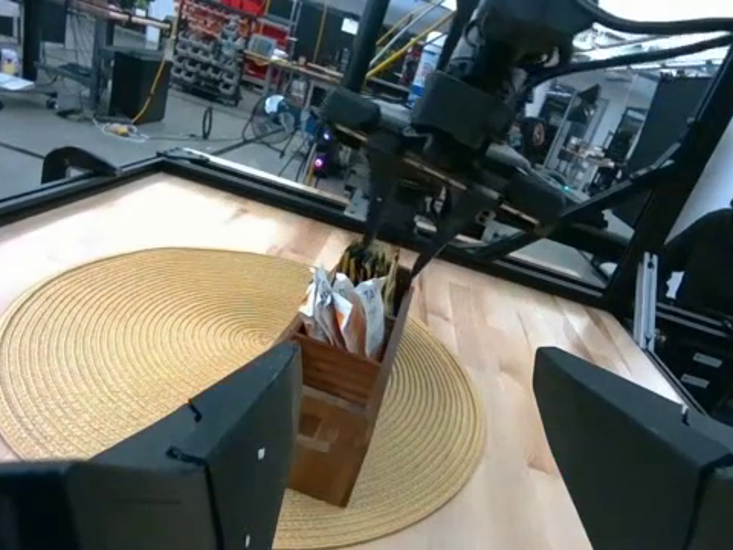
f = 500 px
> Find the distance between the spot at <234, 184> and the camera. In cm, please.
74.7
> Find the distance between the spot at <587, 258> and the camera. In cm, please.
100.5
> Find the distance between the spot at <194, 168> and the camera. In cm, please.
74.3
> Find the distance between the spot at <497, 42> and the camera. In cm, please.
31.2
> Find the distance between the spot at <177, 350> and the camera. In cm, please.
34.4
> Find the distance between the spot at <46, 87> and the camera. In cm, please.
382.1
